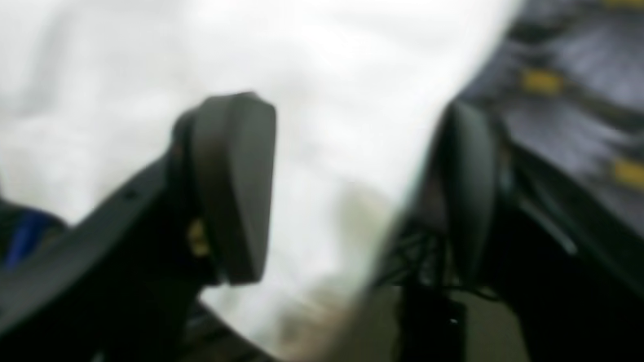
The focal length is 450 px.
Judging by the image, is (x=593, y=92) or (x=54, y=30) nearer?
(x=593, y=92)

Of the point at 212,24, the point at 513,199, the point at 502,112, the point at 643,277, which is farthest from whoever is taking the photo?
the point at 212,24

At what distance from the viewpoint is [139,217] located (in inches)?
3.07

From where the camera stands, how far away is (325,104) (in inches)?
4.99

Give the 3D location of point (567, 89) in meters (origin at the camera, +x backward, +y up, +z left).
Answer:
(-0.096, 0.021, -0.056)

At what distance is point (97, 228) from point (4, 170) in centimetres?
12.4

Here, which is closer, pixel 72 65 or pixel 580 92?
pixel 580 92

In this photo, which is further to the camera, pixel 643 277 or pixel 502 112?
pixel 502 112

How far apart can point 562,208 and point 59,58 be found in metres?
0.17

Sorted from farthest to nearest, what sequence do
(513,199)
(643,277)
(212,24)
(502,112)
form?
(212,24), (502,112), (513,199), (643,277)

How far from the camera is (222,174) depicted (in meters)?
0.08

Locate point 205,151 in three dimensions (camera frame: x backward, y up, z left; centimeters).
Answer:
(-8.2, 0.5, 2.1)

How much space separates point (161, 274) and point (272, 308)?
0.220 feet

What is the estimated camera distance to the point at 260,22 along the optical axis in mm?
139

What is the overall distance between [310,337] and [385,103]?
77 mm

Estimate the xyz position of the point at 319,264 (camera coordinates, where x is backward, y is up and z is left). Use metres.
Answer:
(-0.134, -0.025, 0.000)

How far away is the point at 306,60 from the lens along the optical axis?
0.13 m

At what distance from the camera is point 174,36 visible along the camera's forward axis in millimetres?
155

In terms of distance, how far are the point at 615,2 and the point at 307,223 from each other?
9.5 cm

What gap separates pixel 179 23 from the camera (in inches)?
6.08

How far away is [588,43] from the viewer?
0.09 meters

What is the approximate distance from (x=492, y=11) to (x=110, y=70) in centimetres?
13.0

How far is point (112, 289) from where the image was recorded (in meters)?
0.07
